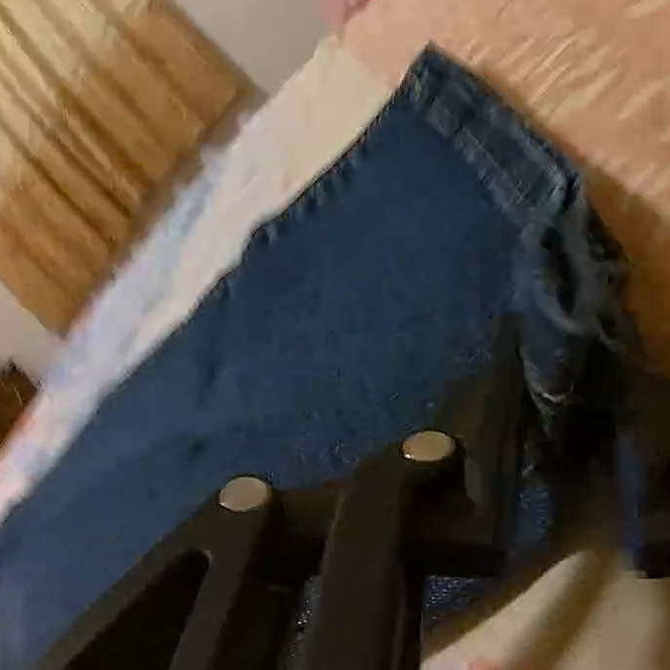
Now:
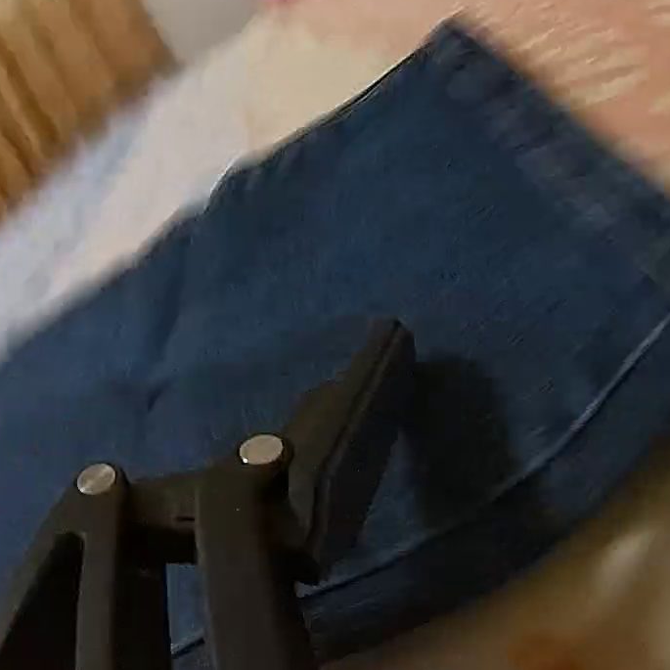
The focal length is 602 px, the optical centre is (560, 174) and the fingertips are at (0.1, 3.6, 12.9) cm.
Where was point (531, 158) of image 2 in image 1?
[498, 187]
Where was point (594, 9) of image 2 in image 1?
[571, 9]
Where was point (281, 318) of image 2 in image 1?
[295, 367]
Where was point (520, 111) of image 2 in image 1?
[484, 138]
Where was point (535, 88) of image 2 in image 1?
[502, 109]
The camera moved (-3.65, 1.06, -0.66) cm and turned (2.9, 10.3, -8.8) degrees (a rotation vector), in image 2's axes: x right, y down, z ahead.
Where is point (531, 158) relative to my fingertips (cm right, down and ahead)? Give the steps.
In image 1: (498, 187)
Lens distortion: small
With the camera's turn undone = (498, 187) rotated by (-2.9, -10.3, 8.8) degrees = (382, 200)
Parallax in x = 382 - 531 = -149 px
Pixels from centre = 382 - 560 = -178 px
Depth = (focal length · move right - pixels from centre · move ahead) / parallax = (602 · (-3.65) - (-178) · (-0.66)) / (-149) = (-2197.3 - 117.48) / (-149) = -2314.78 / (-149) = 15.5 cm
Right of the camera = (x - centre x) · depth / focal length = (531 - 560) · 15.5 / 602 = -0.7 cm
Down from the camera = (y - centre y) · depth / focal length = (158 - 174) · 15.5 / 602 = -0.4 cm
From the fingertips = (right, down, depth) - fingertips = (-0.7, -0.4, 15.5) - (0.1, 3.6, 12.9) = (-0.8, -4.0, 2.6) cm
Between the fingers? no
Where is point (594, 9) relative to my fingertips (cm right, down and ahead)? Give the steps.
In image 1: (571, 9)
Lens distortion: small
With the camera's turn undone = (571, 9) rotated by (-2.9, -10.3, 8.8) degrees = (486, 35)
Parallax in x = 486 - 594 = -108 px
Pixels from centre = 486 - 560 = -74 px
Depth = (focal length · move right - pixels from centre · move ahead) / parallax = (602 · (-3.65) - (-74) · (-0.66)) / (-108) = (-2197.3 - 48.84) / (-108) = -2246.14 / (-108) = 20.8 cm
Right of the camera ≈ 1.2 cm
Down from the camera ≈ -5.9 cm
From the fingertips = (right, down, depth) - fingertips = (1.2, -5.9, 20.8) - (0.1, 3.6, 12.9) = (1.1, -9.5, 7.9) cm
Between the fingers? no
